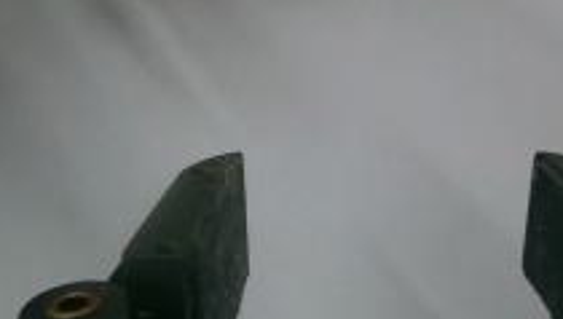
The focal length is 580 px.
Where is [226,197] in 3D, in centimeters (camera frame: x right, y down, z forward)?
(-0.8, 0.6, 9.4)

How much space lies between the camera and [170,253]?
0.073 metres

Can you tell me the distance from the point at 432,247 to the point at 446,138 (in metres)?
0.040

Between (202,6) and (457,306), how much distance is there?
0.169 meters

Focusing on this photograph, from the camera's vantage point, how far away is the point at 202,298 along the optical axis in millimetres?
76

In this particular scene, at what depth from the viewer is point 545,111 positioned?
0.185 metres

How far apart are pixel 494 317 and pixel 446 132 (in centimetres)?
6.4

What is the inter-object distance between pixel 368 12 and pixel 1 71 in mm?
165

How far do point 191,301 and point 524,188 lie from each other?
13.1 cm

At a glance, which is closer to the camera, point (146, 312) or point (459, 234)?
point (146, 312)

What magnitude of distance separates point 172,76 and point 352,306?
0.124 m

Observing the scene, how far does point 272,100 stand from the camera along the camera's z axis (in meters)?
0.220

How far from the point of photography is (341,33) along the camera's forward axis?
0.229 metres

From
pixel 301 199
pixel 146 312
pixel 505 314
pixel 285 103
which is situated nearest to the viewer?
pixel 146 312

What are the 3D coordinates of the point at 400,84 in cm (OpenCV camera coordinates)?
(4.3, -2.7, 20.8)

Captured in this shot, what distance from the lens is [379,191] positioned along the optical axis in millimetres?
187

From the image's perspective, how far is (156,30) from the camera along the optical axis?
25.9 centimetres

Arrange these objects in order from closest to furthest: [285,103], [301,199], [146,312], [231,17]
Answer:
[146,312], [301,199], [285,103], [231,17]

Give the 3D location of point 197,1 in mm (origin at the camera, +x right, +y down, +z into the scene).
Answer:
(-36, -70, 262)

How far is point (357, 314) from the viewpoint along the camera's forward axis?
168 millimetres

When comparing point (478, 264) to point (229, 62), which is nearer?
point (478, 264)

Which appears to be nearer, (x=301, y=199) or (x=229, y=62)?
(x=301, y=199)

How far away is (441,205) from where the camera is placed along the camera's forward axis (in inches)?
7.01
